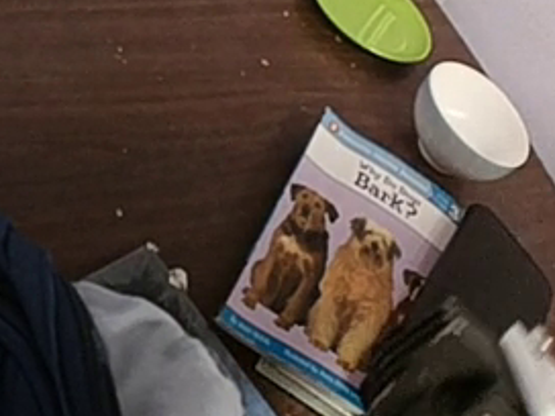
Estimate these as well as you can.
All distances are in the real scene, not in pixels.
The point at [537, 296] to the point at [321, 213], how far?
Around 0.198 m.
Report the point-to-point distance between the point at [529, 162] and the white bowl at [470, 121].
Around 0.155 m.
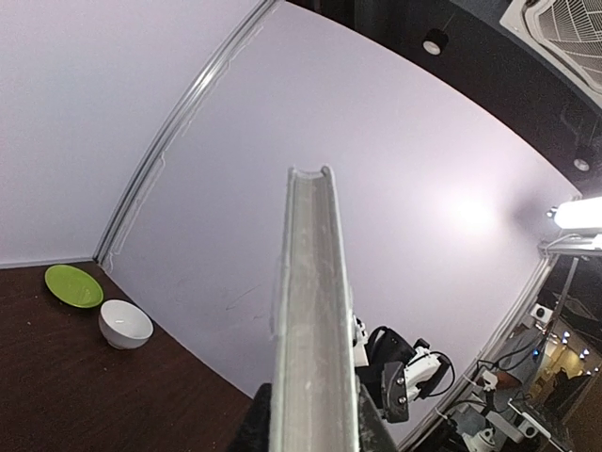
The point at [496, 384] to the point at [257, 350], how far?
Around 0.620 m.
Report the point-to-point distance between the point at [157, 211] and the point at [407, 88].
Around 0.743 m.
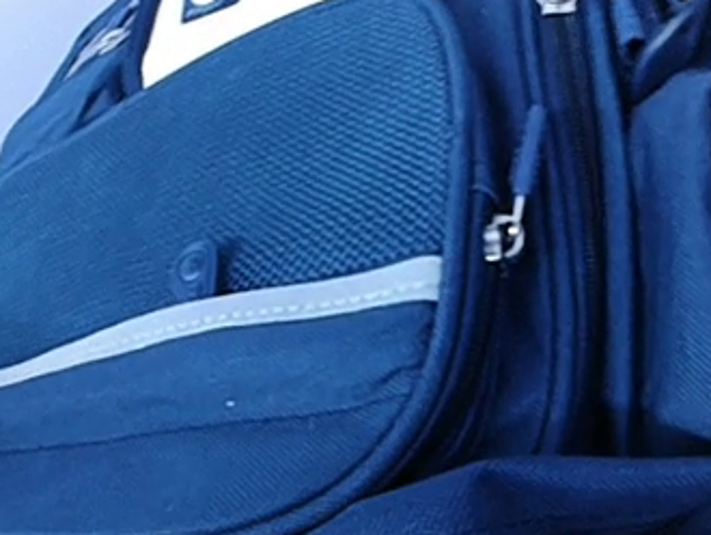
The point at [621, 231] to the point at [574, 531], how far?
Around 0.070 m.
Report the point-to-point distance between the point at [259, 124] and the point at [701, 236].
Around 0.111 m.
